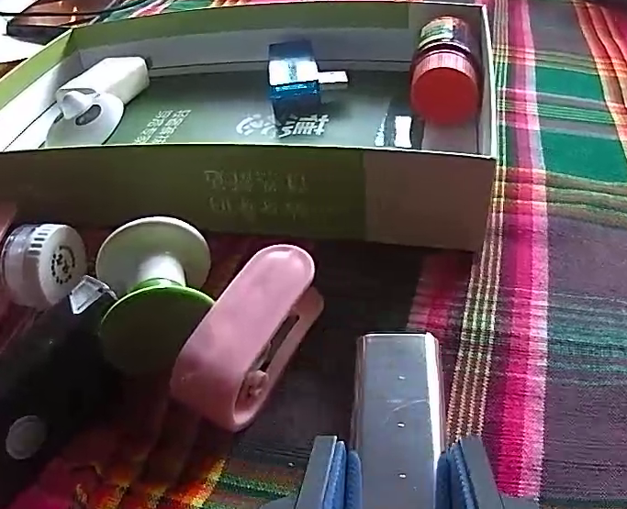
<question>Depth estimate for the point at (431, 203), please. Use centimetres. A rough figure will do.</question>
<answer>16 centimetres.</answer>
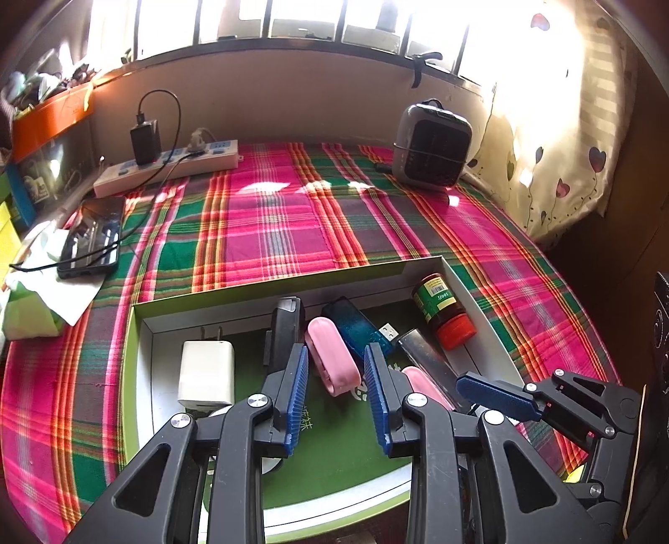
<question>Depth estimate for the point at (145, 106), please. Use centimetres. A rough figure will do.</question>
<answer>32 centimetres.</answer>
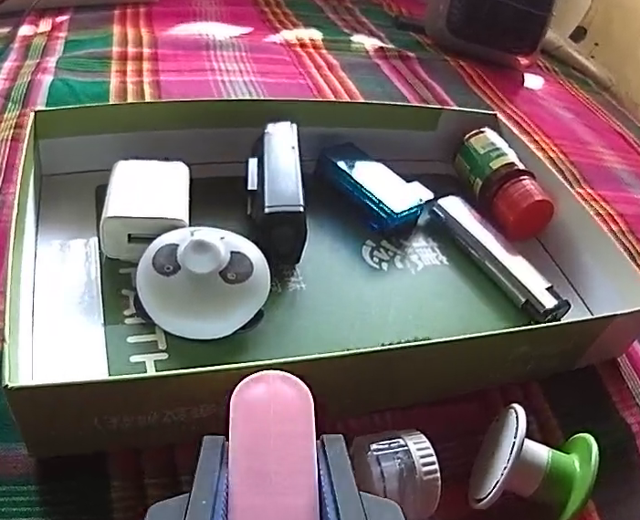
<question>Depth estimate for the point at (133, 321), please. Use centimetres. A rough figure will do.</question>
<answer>18 centimetres.</answer>
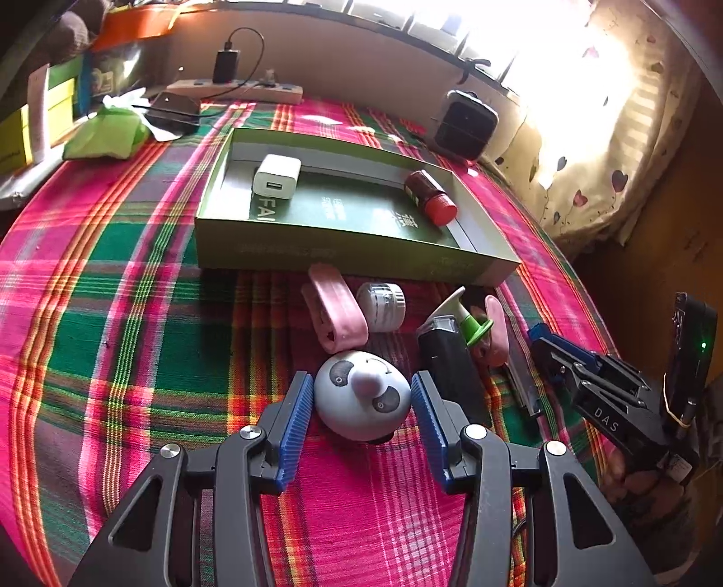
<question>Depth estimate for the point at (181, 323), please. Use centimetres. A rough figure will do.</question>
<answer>12 centimetres.</answer>
